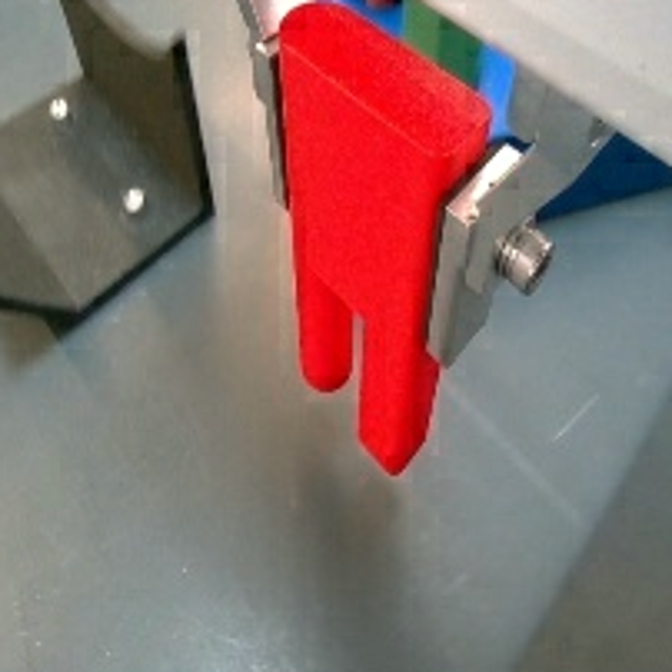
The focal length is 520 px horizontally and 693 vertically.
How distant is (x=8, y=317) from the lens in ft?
0.800

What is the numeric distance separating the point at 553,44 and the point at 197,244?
0.218 m

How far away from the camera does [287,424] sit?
0.221 meters

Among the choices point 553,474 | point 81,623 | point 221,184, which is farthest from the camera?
point 221,184

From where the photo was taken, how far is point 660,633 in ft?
0.494

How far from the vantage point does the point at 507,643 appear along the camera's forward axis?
18.2 centimetres

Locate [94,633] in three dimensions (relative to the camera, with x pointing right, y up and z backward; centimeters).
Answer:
(-8.5, -7.9, -18.3)

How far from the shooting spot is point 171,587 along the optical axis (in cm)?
19.1

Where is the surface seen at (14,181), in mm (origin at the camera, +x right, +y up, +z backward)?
(-167, 60, -273)

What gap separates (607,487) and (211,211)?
210mm

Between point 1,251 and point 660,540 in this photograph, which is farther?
point 1,251

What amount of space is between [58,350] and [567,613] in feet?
0.735

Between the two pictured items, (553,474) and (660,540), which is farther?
(553,474)

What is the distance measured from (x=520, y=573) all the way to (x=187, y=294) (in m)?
0.173

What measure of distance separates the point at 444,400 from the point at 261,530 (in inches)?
3.47

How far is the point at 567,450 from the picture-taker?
0.710 ft

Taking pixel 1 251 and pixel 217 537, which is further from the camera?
pixel 1 251

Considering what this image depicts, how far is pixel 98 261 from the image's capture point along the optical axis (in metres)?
0.251

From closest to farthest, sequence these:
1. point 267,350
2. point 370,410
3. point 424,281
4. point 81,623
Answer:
point 424,281, point 370,410, point 81,623, point 267,350

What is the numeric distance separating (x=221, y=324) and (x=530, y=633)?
162mm

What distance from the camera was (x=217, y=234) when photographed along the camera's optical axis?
26.9cm

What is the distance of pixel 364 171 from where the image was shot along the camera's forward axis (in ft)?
0.374

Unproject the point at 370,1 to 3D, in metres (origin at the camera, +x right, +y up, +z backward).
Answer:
(0.018, 0.132, -0.273)
